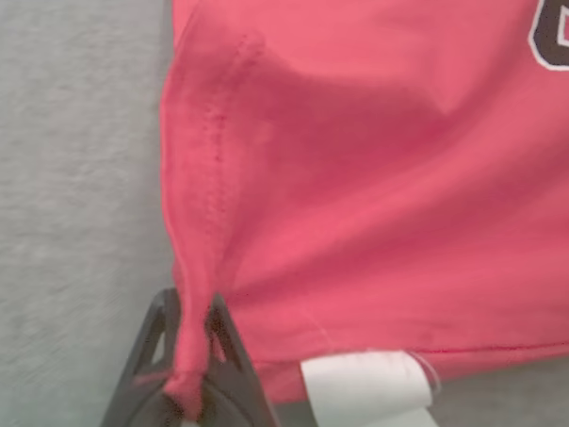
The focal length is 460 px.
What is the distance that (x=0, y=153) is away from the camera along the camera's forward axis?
130 millimetres

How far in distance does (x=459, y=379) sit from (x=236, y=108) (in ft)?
0.336

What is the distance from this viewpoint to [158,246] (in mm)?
131

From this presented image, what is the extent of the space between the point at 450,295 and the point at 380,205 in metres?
0.033

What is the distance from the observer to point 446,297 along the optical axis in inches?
5.58

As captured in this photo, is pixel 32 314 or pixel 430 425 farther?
pixel 430 425

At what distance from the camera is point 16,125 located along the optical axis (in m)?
0.136

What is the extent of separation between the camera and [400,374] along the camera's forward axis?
125 mm

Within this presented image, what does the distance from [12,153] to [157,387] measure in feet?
0.323

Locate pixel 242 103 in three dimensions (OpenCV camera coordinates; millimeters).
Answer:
(-12, -31, 133)

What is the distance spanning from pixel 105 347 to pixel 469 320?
103mm

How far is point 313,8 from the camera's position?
0.603ft

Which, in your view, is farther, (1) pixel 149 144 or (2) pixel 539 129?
(2) pixel 539 129

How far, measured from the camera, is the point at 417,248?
15.0cm

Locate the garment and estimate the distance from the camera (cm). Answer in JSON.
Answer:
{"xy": [433, 189], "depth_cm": 15.3}

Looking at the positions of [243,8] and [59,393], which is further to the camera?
[243,8]

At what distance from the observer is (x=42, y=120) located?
0.459 feet

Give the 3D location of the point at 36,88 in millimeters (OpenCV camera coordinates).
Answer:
(-82, -43, 145)
